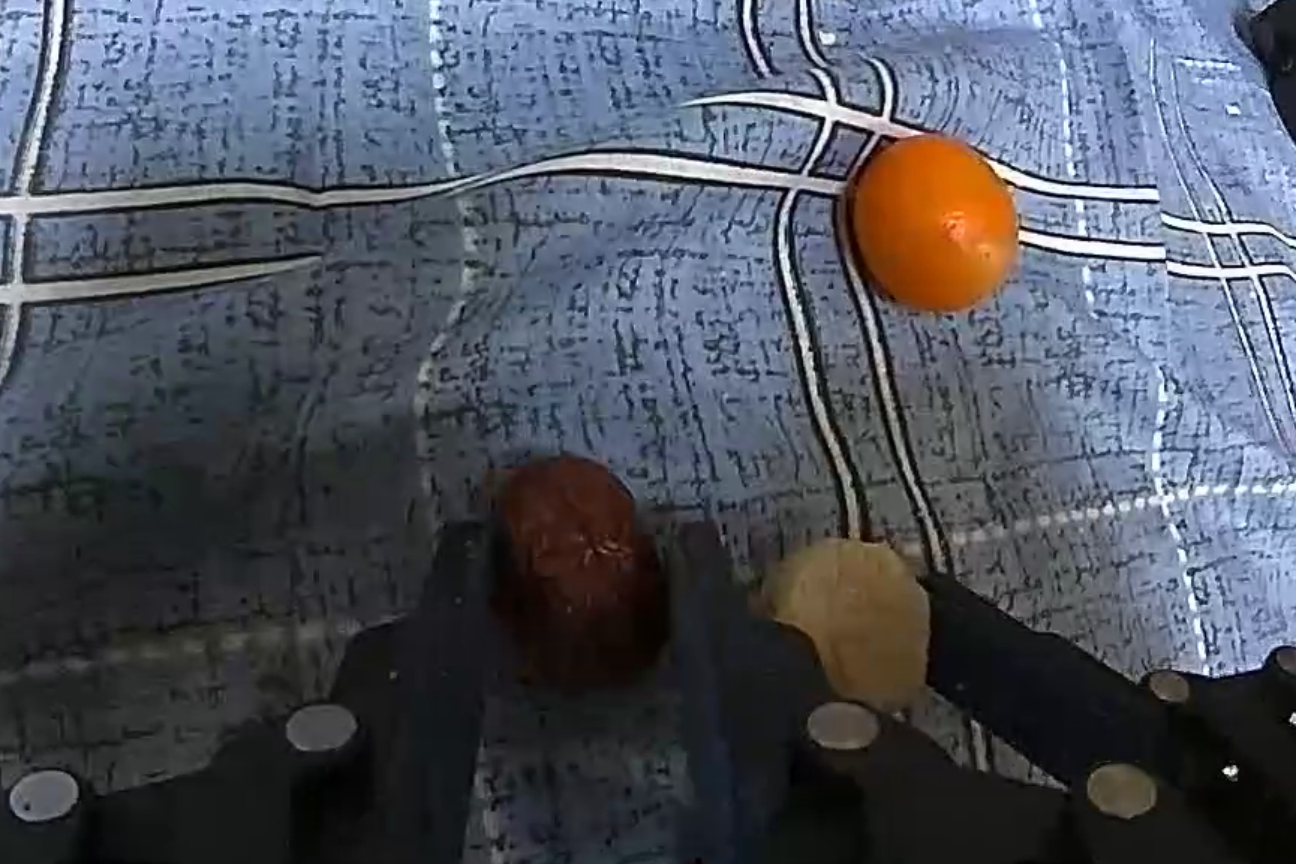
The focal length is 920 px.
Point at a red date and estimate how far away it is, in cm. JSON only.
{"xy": [580, 572], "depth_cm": 11.4}
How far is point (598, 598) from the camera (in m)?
0.11
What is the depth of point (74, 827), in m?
0.06
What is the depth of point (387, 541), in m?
0.12
